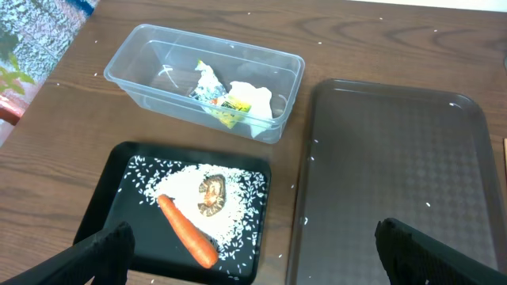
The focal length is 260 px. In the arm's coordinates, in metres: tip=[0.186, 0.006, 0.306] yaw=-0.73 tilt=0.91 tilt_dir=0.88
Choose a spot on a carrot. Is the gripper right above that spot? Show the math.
Carrot: at (186, 230)
Spot straight below the gripper: (262, 257)
Offset right in the image ~ -0.111 m
Offset up in the image ~ 0.035 m
Image right, in the arm's axes = (cos(yaw), sin(yaw)) = (cos(-0.73), sin(-0.73)) = (0.745, -0.667)
Image up, in the arm's axes = (-sin(yaw), cos(yaw)) = (0.667, 0.745)
Move = offset right * image right + offset up * image up = -0.111 * (0.745, -0.667) + 0.035 * (0.667, 0.745) = (-0.059, 0.100) m
New position = tip + move = (0.186, 0.006) + (-0.059, 0.100) = (0.127, 0.106) m
Length of the move = sqrt((-0.059)**2 + 0.100**2) = 0.116 m
Lined up (within 0.02 m)? 0.116 >= 0.02, so no
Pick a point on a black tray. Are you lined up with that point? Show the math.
Black tray: at (120, 207)
Spot straight below the gripper: (262, 257)
Offset right in the image ~ -0.235 m
Offset up in the image ~ 0.073 m
Image right, in the arm's axes = (cos(yaw), sin(yaw)) = (cos(-0.73), sin(-0.73)) = (0.745, -0.667)
Image up, in the arm's axes = (-sin(yaw), cos(yaw)) = (0.667, 0.745)
Move = offset right * image right + offset up * image up = -0.235 * (0.745, -0.667) + 0.073 * (0.667, 0.745) = (-0.126, 0.211) m
New position = tip + move = (0.186, 0.006) + (-0.126, 0.211) = (0.060, 0.217) m
Length of the move = sqrt((-0.126)**2 + 0.211**2) = 0.246 m
Lined up (within 0.02 m)? 0.246 >= 0.02, so no
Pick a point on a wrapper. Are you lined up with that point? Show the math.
Wrapper: at (215, 91)
Spot straight below the gripper: (262, 257)
Offset right in the image ~ -0.088 m
Offset up in the image ~ 0.285 m
Image right, in the arm's axes = (cos(yaw), sin(yaw)) = (cos(-0.73), sin(-0.73)) = (0.745, -0.667)
Image up, in the arm's axes = (-sin(yaw), cos(yaw)) = (0.667, 0.745)
Move = offset right * image right + offset up * image up = -0.088 * (0.745, -0.667) + 0.285 * (0.667, 0.745) = (0.125, 0.271) m
New position = tip + move = (0.186, 0.006) + (0.125, 0.271) = (0.311, 0.277) m
Length of the move = sqrt(0.125**2 + 0.271**2) = 0.298 m
Lined up (within 0.02 m)? 0.298 >= 0.02, so no
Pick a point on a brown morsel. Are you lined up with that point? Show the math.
Brown morsel: at (211, 194)
Spot straight below the gripper: (262, 257)
Offset right in the image ~ -0.079 m
Offset up in the image ~ 0.089 m
Image right, in the arm's axes = (cos(yaw), sin(yaw)) = (cos(-0.73), sin(-0.73)) = (0.745, -0.667)
Image up, in the arm's axes = (-sin(yaw), cos(yaw)) = (0.667, 0.745)
Move = offset right * image right + offset up * image up = -0.079 * (0.745, -0.667) + 0.089 * (0.667, 0.745) = (0.001, 0.119) m
New position = tip + move = (0.186, 0.006) + (0.001, 0.119) = (0.187, 0.125) m
Length of the move = sqrt(0.001**2 + 0.119**2) = 0.119 m
Lined up (within 0.02 m)? 0.119 >= 0.02, so no
